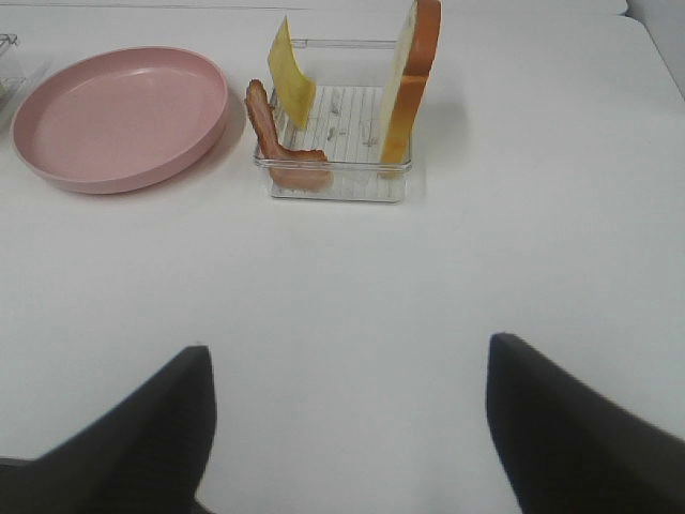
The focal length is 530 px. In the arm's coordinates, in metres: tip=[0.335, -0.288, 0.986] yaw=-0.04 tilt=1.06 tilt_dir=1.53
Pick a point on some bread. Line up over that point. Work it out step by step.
Bread: at (412, 75)
Where the gripper would land: below the picture
Offset right in the picture ≈ 0.060 m
Offset up in the picture ≈ 0.304 m
Picture right, in the arm's axes = (cos(yaw), sin(yaw)) = (cos(-0.04), sin(-0.04)) = (0.999, -0.040)
Picture up, in the arm's axes = (-sin(yaw), cos(yaw)) = (0.040, 0.999)
Move = offset right × picture right + offset up × picture up = 0.060 × (0.999, -0.040) + 0.304 × (0.040, 0.999) = (0.072, 0.301) m
Target = tip + move = (0.335, -0.288) + (0.072, 0.301) = (0.407, 0.013) m
Distance to move = √(0.072² + 0.301²) = 0.309 m
Lined up already (within 0.02 m)? 0.309 ≥ 0.02, so no
